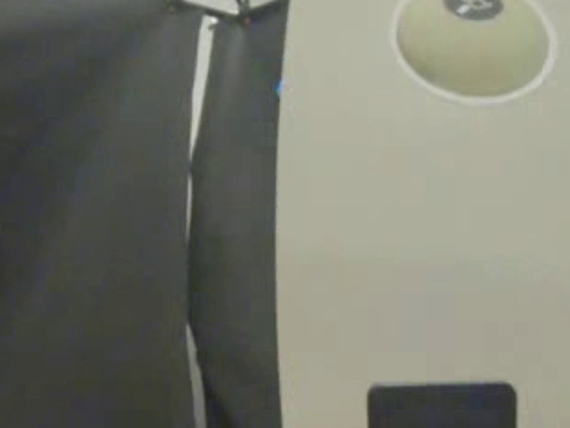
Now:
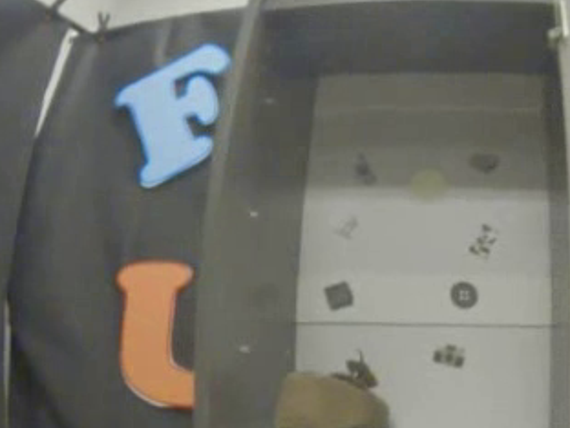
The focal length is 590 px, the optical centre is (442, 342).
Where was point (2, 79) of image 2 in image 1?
[137, 84]
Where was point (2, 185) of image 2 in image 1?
[158, 205]
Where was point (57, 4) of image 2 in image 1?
out of view
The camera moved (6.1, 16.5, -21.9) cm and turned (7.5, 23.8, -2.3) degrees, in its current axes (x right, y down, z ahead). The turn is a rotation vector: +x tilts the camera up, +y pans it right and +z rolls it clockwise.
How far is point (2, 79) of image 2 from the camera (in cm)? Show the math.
Match in image 1: (137, 84)
Lens distortion: too large to triangulate
Depth ≈ 82.7 cm
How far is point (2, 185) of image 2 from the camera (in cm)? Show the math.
Match in image 1: (158, 205)
Lens distortion: too large to triangulate
Depth ≈ 88.4 cm
